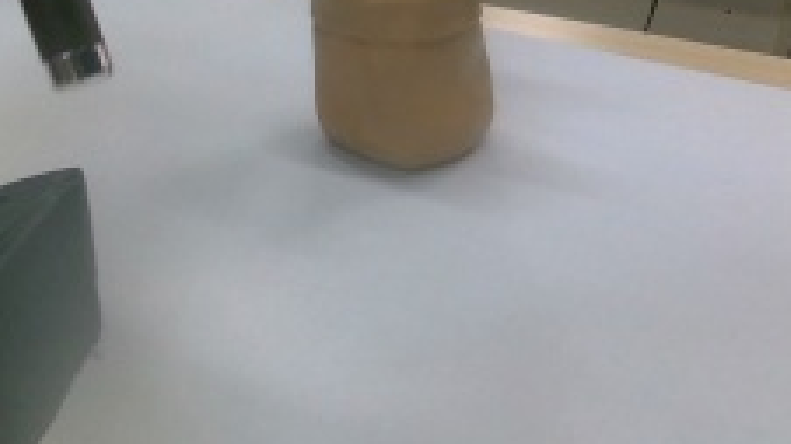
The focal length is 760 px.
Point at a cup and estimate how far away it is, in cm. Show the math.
Pixel: (404, 92)
Endpoints: (315, 67), (486, 60)
Size in pixels = √((486 - 315)² + (67 - 60)²) = 171 px
True size ≈ 7.7 cm
Distance = focal length × true size / size in pixels = 760 × 7.7 / 171 = 34.2 cm
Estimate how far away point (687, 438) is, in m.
0.208
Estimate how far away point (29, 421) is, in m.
0.075
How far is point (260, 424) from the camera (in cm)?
21.7
